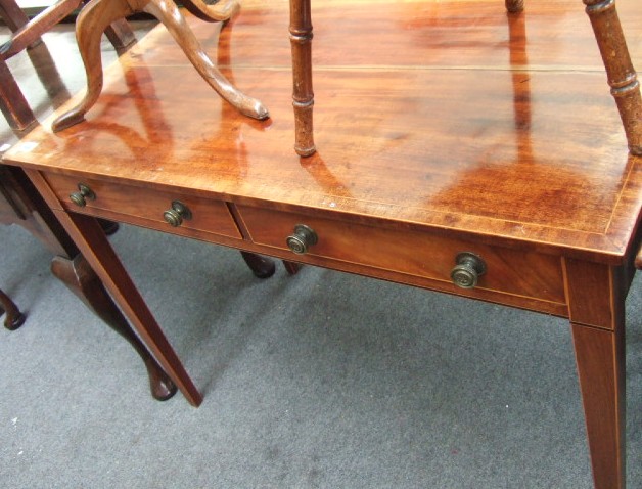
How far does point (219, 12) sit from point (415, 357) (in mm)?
823

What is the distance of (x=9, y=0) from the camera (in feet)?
4.08

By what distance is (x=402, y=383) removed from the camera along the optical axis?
4.19ft

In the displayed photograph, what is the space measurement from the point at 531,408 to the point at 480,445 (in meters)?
0.13

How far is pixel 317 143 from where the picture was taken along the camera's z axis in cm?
75

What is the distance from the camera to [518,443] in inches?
43.6

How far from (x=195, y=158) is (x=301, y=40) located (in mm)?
232

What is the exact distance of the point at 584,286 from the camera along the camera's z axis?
56cm

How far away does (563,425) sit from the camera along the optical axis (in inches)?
43.8

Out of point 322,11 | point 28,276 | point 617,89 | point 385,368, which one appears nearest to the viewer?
point 617,89

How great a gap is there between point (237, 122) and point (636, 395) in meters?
0.89

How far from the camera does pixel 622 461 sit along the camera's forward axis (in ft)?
2.50

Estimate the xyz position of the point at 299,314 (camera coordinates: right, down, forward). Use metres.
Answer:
(-0.06, 0.18, 1.50)

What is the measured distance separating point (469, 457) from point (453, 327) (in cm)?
32

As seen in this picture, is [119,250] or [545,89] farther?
[119,250]

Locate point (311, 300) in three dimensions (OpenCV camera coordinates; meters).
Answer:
(-0.03, 0.14, 1.53)

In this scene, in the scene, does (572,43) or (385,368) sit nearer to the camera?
(572,43)

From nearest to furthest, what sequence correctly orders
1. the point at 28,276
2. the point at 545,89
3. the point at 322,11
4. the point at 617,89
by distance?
the point at 617,89
the point at 545,89
the point at 322,11
the point at 28,276

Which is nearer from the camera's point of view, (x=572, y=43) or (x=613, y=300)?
(x=613, y=300)

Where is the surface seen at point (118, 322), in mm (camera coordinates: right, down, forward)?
(-414, 159, 1212)

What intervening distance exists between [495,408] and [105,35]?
3.61 ft

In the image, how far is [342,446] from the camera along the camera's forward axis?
1.19 meters

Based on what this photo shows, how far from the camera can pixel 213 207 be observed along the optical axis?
81cm
